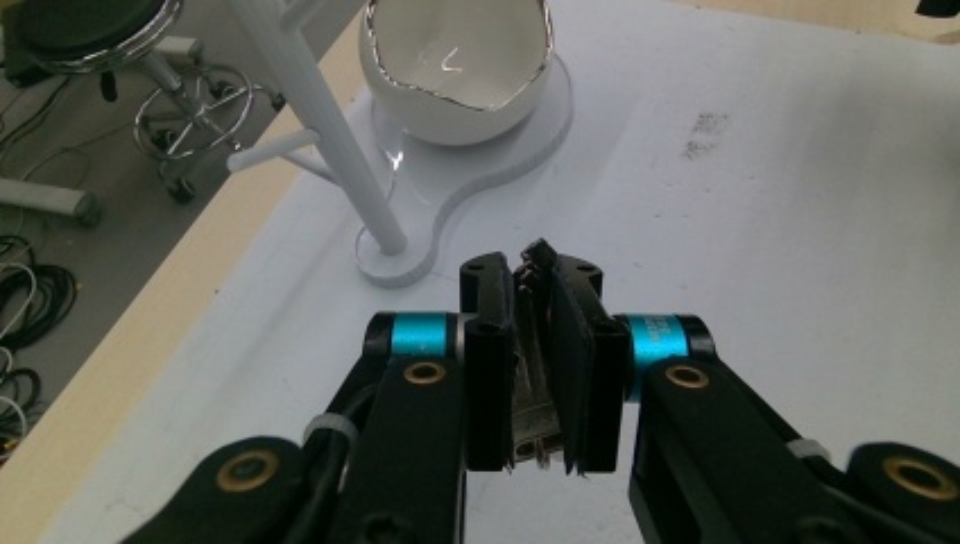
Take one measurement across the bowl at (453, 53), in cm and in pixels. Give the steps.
Actual size ≈ 12.0 cm
Edge pixels: (365, 72), (546, 72)
Size in the image = 546 − 365 = 181 px
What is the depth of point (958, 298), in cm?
29.4
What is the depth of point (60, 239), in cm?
129.8
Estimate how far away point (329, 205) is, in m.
0.391
